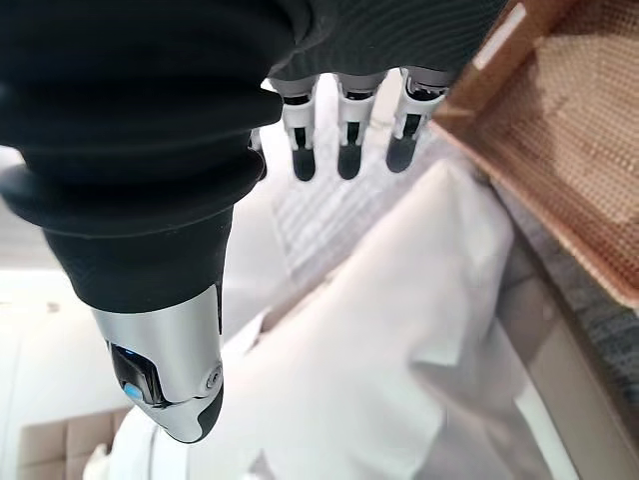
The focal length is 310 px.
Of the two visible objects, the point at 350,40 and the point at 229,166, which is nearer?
the point at 229,166

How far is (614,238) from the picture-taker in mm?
379

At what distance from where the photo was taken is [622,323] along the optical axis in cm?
44.8

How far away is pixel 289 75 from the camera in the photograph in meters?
0.100

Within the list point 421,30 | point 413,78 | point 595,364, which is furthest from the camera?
point 595,364

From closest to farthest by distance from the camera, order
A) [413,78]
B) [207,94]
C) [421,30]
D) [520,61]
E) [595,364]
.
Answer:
1. [207,94]
2. [421,30]
3. [413,78]
4. [595,364]
5. [520,61]

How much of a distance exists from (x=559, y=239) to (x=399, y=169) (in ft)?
0.934

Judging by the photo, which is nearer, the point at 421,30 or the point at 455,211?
the point at 421,30

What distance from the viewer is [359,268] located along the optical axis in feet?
1.445

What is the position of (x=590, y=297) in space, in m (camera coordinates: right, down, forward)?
(0.427, 0.066, 0.473)

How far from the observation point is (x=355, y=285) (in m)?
0.420

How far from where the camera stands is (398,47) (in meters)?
0.091

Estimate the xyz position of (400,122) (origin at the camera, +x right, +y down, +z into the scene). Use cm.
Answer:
(4.6, -6.3, 15.2)

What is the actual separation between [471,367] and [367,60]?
35.3cm

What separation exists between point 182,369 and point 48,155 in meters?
0.047

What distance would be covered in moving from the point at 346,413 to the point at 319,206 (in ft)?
2.646

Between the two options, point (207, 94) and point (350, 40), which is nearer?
point (207, 94)

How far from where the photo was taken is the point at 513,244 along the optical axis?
15.97 inches

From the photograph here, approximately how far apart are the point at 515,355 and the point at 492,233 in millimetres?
148

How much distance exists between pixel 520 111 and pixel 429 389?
0.433 m

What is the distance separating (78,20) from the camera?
4.4cm

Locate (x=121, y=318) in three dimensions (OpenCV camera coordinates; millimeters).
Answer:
(-36, 12, 61)

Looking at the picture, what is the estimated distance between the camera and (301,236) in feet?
3.800
